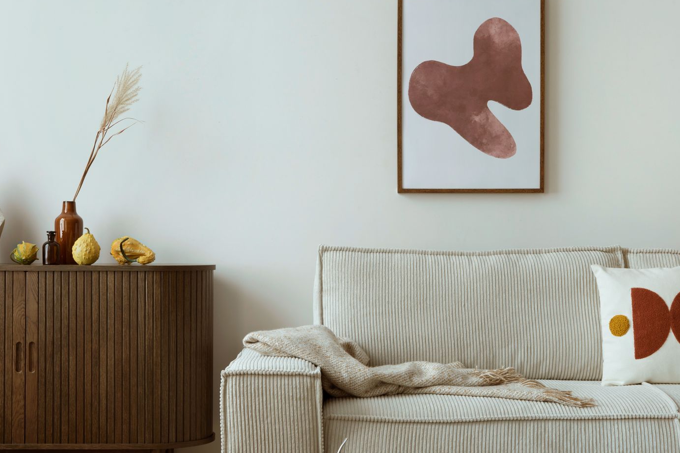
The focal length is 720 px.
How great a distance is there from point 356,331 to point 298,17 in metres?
1.25

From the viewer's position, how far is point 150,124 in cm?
276

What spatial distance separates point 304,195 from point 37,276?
3.23 feet

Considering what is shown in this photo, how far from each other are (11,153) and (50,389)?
96cm

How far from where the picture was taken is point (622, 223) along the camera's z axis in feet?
8.99

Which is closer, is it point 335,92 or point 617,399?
point 617,399

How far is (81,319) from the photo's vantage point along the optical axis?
7.79 ft

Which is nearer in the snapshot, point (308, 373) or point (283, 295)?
point (308, 373)

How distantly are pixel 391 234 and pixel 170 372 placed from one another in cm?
96

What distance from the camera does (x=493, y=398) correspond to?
189 centimetres

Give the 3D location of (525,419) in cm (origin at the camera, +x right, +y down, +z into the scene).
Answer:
(46, 48, 178)

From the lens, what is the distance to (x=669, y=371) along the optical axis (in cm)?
212

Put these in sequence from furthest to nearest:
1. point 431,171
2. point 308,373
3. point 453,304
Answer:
point 431,171, point 453,304, point 308,373

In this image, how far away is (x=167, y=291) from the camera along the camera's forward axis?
2402 mm

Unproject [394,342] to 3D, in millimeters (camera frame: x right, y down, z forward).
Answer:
(170, 366, 2278)

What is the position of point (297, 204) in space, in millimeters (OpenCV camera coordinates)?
(-164, -82, 2760)

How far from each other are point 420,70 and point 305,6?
0.51 meters

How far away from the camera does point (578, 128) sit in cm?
275

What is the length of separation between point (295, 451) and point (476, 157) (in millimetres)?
1433

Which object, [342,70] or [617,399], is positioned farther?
[342,70]

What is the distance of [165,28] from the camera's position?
2.77 meters

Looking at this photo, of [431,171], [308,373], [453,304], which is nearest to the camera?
[308,373]

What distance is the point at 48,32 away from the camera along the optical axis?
2.77 meters
